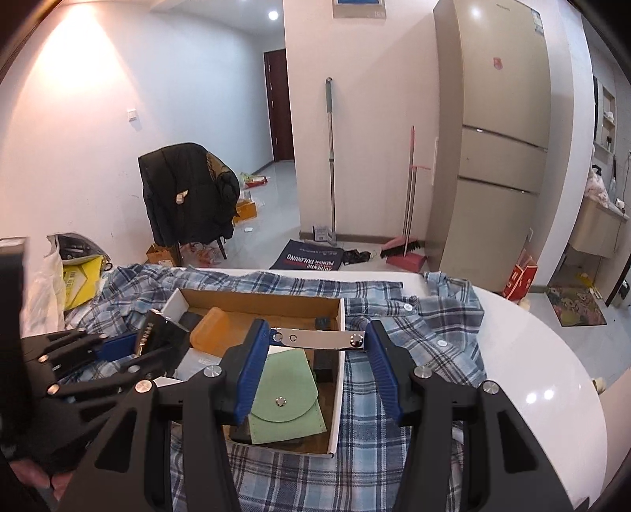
Depth of the plaid shirt at (417, 315) from the viewer? [m] Roughly is fine. Leave out the unit. Answer: 0.30
What distance is the green pouch at (285, 398) from the camera at? [m] Roughly is fine. Leave out the unit. Answer: 0.21
What's the depth to the cardboard box at (342, 315)? [m] Roughly is fine. Leave out the unit. Answer: 0.27
